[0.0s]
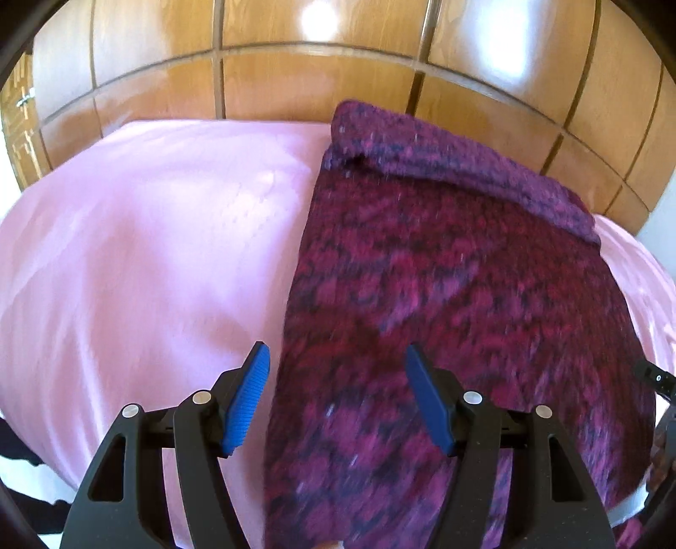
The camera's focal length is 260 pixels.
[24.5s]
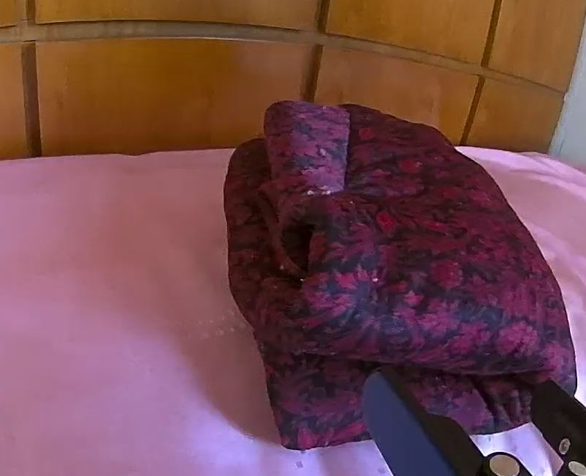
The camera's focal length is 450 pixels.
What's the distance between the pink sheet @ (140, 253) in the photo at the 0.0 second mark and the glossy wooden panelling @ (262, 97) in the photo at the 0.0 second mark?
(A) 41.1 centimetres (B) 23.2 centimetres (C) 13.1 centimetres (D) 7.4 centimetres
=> (A) 41.1 centimetres
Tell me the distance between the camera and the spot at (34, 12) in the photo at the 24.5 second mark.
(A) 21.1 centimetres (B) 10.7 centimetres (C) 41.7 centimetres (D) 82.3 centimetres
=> (C) 41.7 centimetres
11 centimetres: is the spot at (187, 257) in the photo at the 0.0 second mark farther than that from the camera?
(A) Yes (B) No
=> (A) Yes
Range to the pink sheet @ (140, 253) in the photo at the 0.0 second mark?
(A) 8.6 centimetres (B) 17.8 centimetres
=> (B) 17.8 centimetres
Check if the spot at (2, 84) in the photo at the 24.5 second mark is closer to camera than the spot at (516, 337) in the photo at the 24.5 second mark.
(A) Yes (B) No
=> (B) No
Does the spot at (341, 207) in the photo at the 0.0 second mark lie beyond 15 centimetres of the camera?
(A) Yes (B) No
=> (A) Yes
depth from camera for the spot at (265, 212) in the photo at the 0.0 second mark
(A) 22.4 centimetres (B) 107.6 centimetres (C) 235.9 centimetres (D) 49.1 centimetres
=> (A) 22.4 centimetres
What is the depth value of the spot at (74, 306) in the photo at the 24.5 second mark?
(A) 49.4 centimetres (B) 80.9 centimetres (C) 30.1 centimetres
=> (C) 30.1 centimetres
